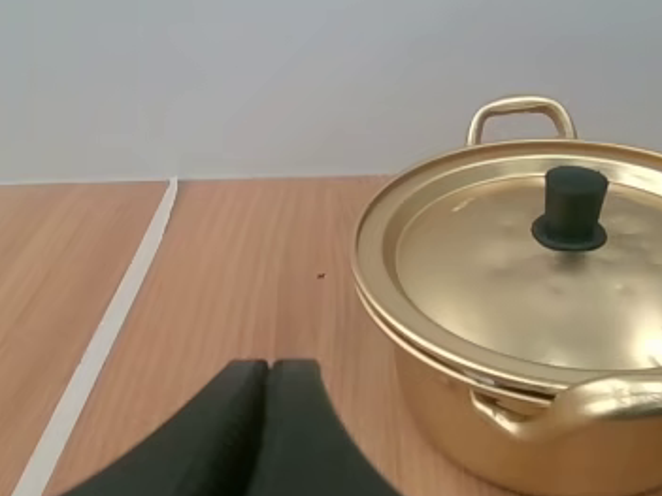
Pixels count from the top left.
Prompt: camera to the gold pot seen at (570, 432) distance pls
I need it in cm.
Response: 20.5 cm.

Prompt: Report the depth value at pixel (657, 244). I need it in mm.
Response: 274 mm.

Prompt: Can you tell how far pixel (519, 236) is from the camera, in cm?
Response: 28.1 cm.

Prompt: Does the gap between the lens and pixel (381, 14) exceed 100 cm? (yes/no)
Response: No.

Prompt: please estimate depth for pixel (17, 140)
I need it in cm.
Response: 50.7 cm.

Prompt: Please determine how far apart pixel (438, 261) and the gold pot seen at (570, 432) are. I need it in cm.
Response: 9.4 cm.

